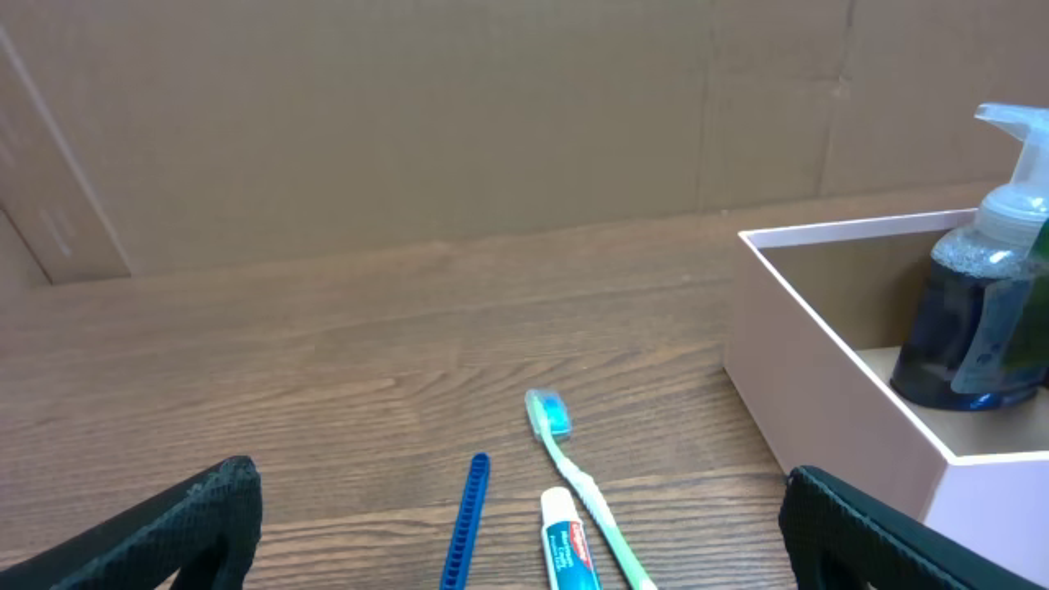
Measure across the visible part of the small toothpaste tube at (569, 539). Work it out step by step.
Real size ≈ 1.9 cm
Endpoints: (544, 547), (584, 536)
Apparent size = √((584 − 544)² + (547 − 536)²) = 41 px
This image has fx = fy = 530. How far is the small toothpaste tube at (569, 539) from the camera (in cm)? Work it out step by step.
Distance = focal length × real size ÷ apparent size = 530 × 1.9 ÷ 41 = 24.6 cm
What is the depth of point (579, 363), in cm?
39.5
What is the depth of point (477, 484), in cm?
29.7
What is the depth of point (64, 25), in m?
0.476
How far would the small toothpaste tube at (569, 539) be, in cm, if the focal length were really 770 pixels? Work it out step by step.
Distance = focal length × real size ÷ apparent size = 770 × 1.9 ÷ 41 = 35.7 cm
